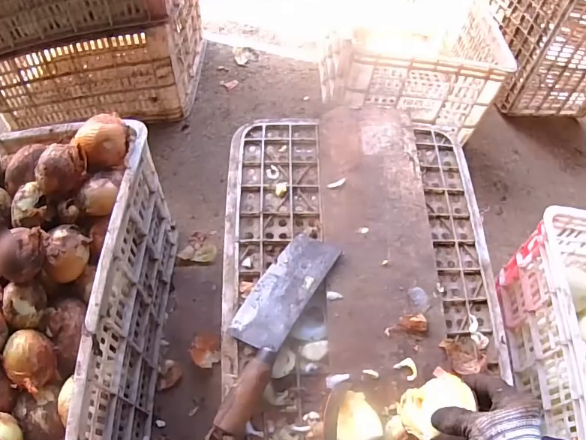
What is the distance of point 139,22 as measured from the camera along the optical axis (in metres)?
0.837

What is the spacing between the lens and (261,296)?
0.535 metres

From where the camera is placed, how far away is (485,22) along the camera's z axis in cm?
91.6

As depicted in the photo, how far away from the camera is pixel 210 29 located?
4.108ft

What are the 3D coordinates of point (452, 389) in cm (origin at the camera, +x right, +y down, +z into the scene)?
(15.7, 16.3, 41.2)

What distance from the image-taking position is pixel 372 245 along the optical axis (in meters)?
0.564

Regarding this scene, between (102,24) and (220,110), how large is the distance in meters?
0.369

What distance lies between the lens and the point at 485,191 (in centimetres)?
101.7

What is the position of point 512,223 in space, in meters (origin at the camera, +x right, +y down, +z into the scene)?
(0.491, -0.009, 0.965)

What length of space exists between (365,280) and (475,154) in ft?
2.264

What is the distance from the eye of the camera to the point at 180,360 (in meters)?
0.756

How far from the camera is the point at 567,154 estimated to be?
1.101m

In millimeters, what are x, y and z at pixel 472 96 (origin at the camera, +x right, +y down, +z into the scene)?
(356, -271, 888)

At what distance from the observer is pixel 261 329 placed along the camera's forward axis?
0.504 m

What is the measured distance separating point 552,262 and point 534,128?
68.0 centimetres
